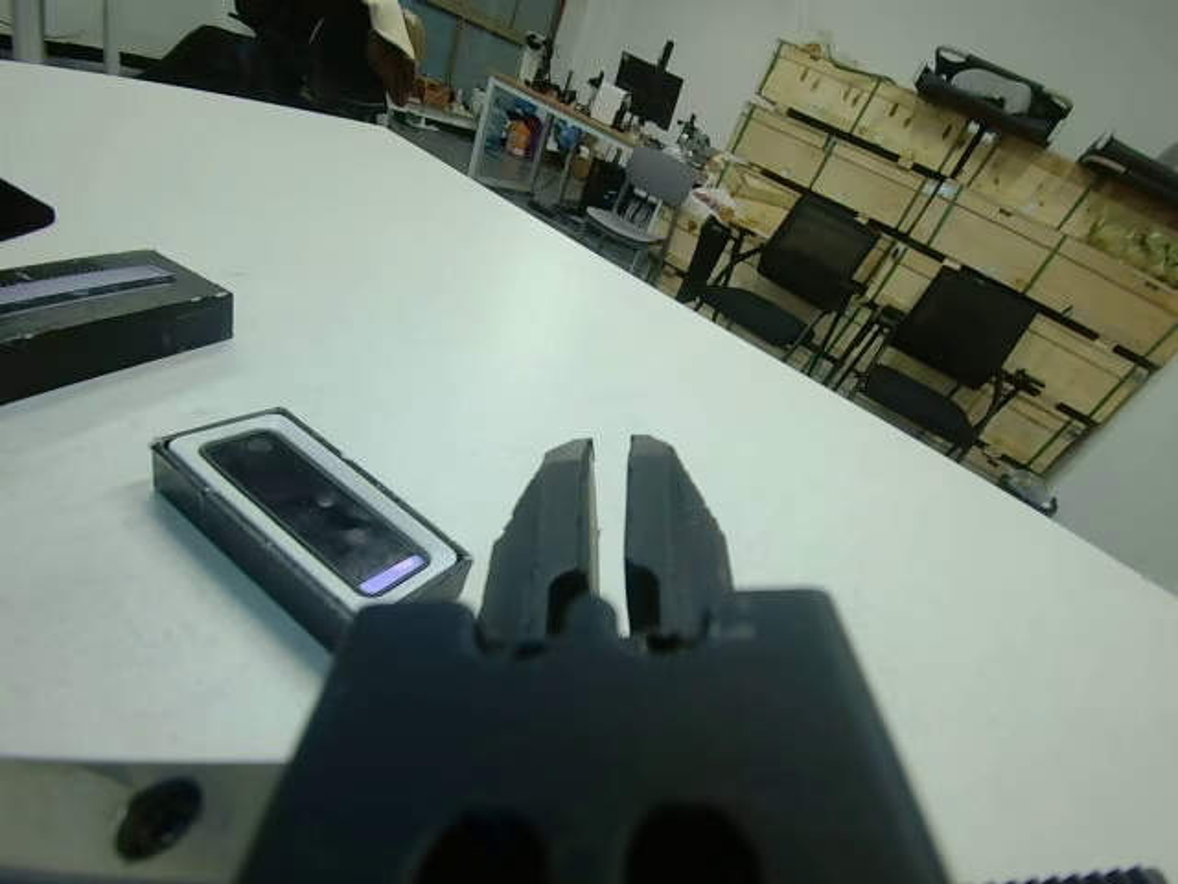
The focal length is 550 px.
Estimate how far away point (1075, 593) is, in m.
0.418
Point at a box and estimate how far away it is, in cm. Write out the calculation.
Location: (302, 525)
Edge pixels: (256, 580), (352, 461)
Size in the image = √((352 - 256)² + (580 - 461)²) = 153 px
Actual size ≈ 5.2 cm
Depth = focal length × actual size / size in the image = 550 × 5.2 / 153 = 18.7 cm
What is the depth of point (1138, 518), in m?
1.840
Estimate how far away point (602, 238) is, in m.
2.697
